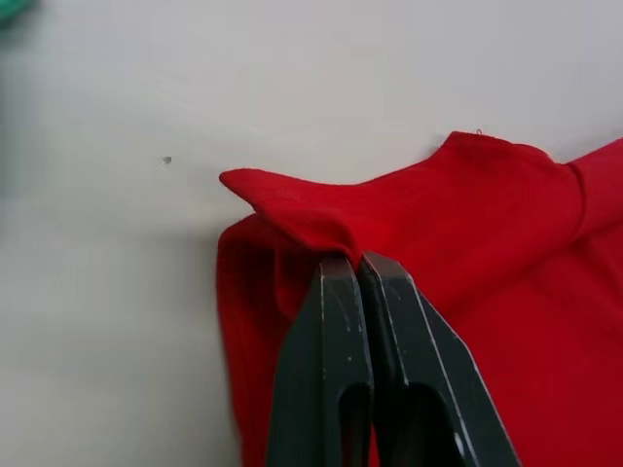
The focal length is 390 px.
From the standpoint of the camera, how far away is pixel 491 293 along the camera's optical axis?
133mm

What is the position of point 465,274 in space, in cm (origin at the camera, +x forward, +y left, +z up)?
(12.3, -5.0, -1.4)

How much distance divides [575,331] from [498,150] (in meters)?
0.074

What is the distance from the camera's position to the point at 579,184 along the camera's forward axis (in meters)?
0.150

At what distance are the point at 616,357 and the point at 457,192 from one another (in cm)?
7.9

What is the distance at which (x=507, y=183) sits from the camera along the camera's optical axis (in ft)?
0.478

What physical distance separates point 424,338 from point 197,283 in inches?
2.96

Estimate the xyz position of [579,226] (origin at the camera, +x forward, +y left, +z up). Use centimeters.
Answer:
(14.3, -10.2, 0.2)

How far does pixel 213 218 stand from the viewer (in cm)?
12.6

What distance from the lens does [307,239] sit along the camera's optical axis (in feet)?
0.300

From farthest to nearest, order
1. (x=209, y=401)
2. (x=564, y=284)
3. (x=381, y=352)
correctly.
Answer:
1. (x=564, y=284)
2. (x=209, y=401)
3. (x=381, y=352)

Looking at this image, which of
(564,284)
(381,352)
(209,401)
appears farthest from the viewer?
(564,284)

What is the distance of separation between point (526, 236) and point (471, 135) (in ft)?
0.165

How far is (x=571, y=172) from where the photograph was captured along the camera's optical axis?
0.153m

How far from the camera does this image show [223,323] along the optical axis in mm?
110

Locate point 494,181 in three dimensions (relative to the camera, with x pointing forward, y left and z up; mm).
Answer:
(146, -70, 20)

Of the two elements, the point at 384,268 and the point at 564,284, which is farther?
the point at 564,284

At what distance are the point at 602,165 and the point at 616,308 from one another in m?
0.059

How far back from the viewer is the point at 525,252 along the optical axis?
0.438 feet

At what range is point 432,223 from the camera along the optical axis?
0.430 ft

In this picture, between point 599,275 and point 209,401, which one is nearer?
point 209,401
